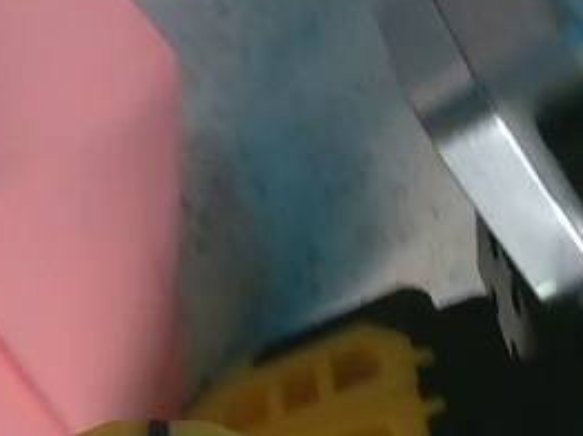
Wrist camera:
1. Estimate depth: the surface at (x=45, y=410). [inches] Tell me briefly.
The distance between the lens and the surface at (x=45, y=410) is 6.0 in.
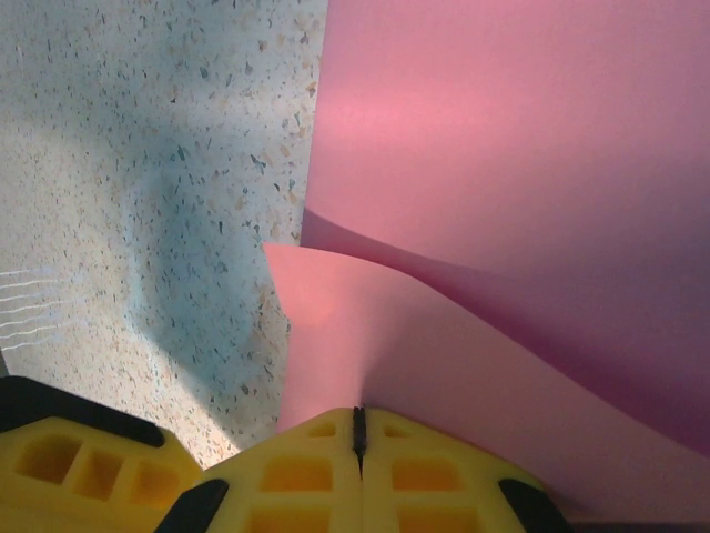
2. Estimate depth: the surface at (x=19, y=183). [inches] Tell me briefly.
The distance between the lens and the surface at (x=19, y=183) is 11.6 in.
